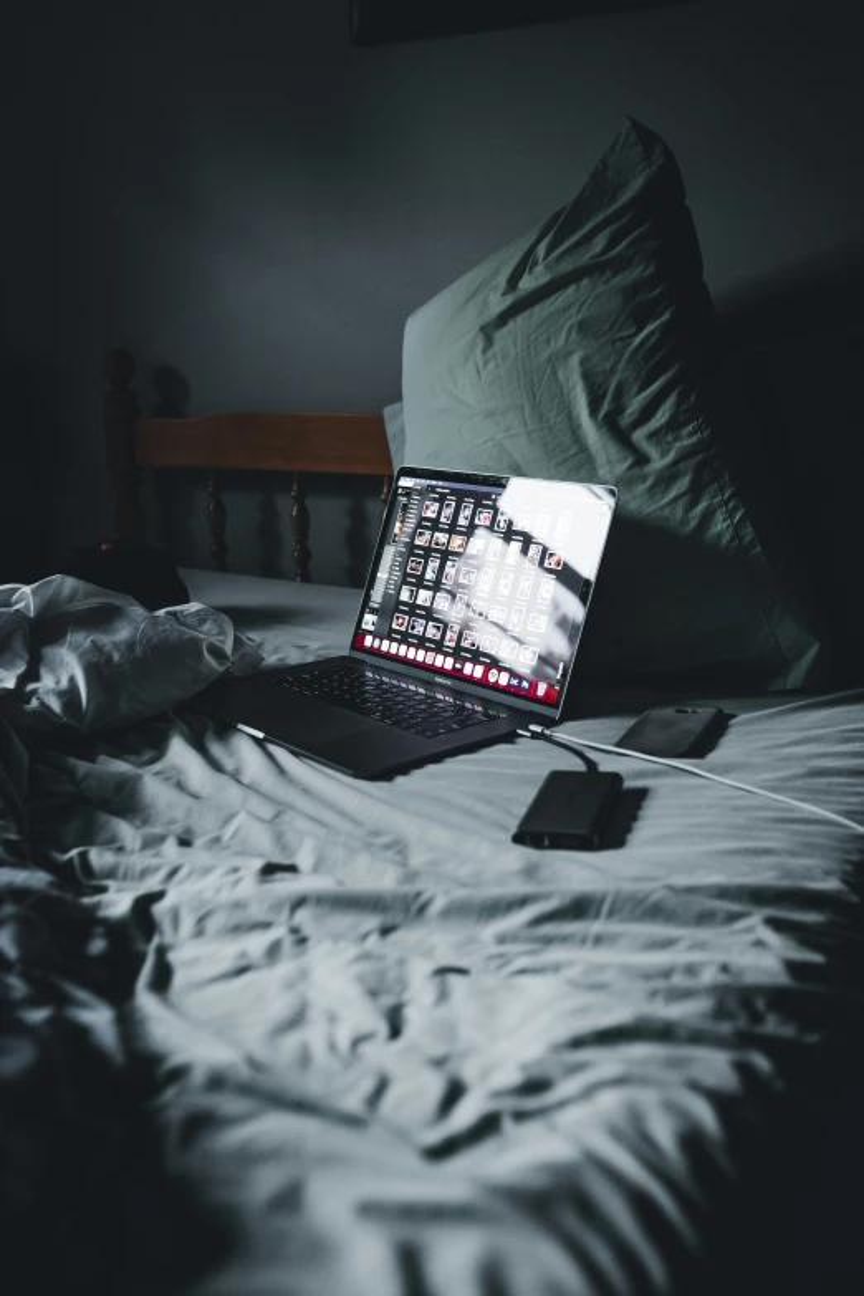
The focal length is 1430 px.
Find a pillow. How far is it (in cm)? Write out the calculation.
Location: (621, 422)
Edge pixels: (537, 229), (735, 686)
Apparent span = sqrt((735 - 537)^2 + (686 - 229)^2) = 498 px
True span: about 56.9 cm
Distance = focal length * true span / apparent span = 1430 * 56.9 / 498 = 163.4 cm
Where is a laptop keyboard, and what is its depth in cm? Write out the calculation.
Location: (391, 700)
Edge pixels: (278, 679), (497, 719)
Apparent span = sqrt((497 - 278)^2 + (719 - 679)^2) = 223 px
True span: about 24.4 cm
Distance = focal length * true span / apparent span = 1430 * 24.4 / 223 = 156.5 cm
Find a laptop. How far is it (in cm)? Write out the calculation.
Location: (442, 626)
Edge pixels: (290, 748), (614, 490)
Apparent span = sqrt((614 - 290)^2 + (748 - 490)^2) = 414 px
True span: about 46.0 cm
Distance = focal length * true span / apparent span = 1430 * 46.0 / 414 = 158.9 cm
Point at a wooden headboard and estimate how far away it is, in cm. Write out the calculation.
Location: (232, 454)
Edge pixels: (106, 444), (391, 467)
Apparent span = sqrt((391 - 106)^2 + (467 - 444)^2) = 286 px
True span: about 48.4 cm
Distance = focal length * true span / apparent span = 1430 * 48.4 / 286 = 242.0 cm
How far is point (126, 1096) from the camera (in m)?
0.96
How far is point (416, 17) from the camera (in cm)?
214.3
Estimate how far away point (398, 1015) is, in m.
1.03
